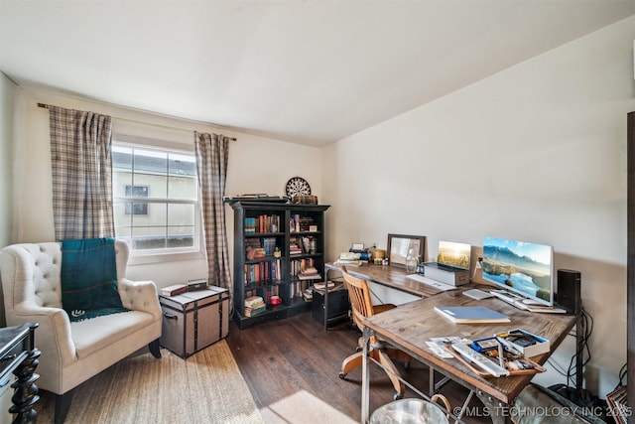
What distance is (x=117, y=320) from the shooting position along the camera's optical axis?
1.89 meters

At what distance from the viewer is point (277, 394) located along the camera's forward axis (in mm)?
1701

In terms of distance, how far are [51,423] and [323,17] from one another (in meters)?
2.90

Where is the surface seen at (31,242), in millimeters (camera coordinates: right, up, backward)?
(-2511, -270, -2061)

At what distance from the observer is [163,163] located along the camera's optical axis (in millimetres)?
2705

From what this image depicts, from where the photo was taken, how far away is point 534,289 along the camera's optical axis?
4.64 feet

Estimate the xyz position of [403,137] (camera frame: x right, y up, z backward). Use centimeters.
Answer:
(94, 81, -256)

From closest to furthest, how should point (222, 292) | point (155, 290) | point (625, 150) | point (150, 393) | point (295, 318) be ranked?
point (625, 150) → point (150, 393) → point (155, 290) → point (222, 292) → point (295, 318)

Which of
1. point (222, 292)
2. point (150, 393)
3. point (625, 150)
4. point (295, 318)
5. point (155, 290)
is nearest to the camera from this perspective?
point (625, 150)

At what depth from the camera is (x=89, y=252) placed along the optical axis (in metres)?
2.11

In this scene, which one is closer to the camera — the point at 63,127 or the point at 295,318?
the point at 63,127

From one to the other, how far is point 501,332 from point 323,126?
252 centimetres

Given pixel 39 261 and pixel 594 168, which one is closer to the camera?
pixel 594 168

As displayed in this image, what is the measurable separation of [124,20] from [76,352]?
2044 mm

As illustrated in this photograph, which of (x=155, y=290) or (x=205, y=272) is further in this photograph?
(x=205, y=272)

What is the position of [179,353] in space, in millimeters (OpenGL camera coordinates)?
(-1258, -1290, -2135)

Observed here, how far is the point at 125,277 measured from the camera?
231 cm

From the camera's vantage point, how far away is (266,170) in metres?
3.31

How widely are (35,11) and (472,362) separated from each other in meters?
2.69

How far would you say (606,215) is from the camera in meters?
1.38

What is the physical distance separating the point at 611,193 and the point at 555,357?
3.59 feet

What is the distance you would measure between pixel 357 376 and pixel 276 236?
185 cm

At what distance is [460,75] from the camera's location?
185 centimetres
